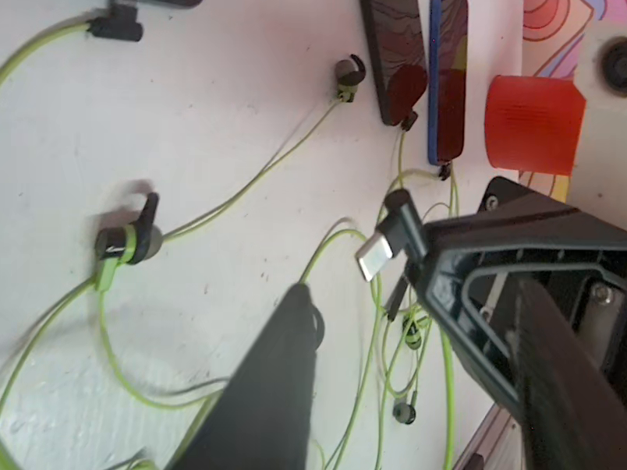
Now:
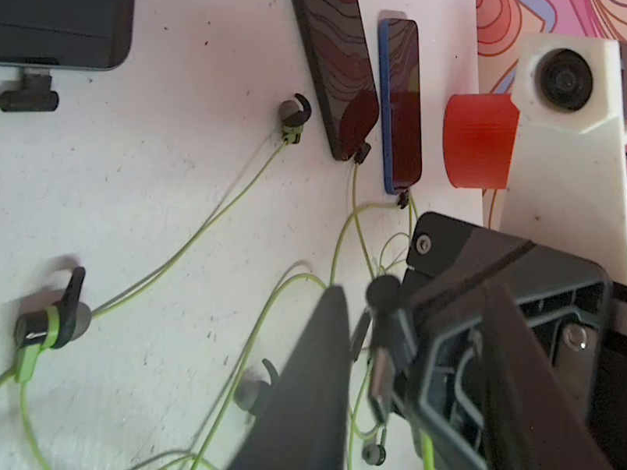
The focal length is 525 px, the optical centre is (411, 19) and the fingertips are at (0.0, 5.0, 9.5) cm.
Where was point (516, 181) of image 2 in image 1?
[582, 159]
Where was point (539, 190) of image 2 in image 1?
[600, 169]
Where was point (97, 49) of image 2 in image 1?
out of view
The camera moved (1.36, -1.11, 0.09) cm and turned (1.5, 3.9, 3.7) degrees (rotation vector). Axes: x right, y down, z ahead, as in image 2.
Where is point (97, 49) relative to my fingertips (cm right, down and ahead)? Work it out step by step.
Same point in image 1: out of view, so can't triangulate
Depth ≈ 20.9 cm
Right of the camera = (x - centre x) × depth / focal length = (97 - 411) × 20.9 / 525 = -12.5 cm
Down from the camera = (y - centre y) × depth / focal length = (49 - 19) × 20.9 / 525 = 1.2 cm
From the fingertips = (right, down, depth) - fingertips = (-12.5, 1.2, 20.9) - (0.0, 5.0, 9.5) = (-12.5, -3.8, 11.4) cm
Would closing now pinch that exact spot? no
